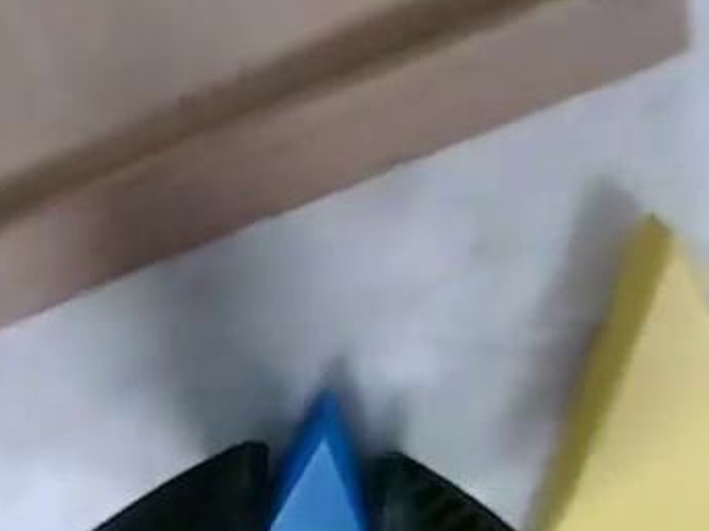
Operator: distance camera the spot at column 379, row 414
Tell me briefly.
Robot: Approximately 12.5 cm.
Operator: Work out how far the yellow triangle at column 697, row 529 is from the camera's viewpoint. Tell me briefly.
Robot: Looks like 12.7 cm.
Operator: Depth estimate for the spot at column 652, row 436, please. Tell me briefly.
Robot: About 12.0 cm.
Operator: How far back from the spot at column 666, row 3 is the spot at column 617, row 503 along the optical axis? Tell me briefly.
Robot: About 2.4 cm further away.
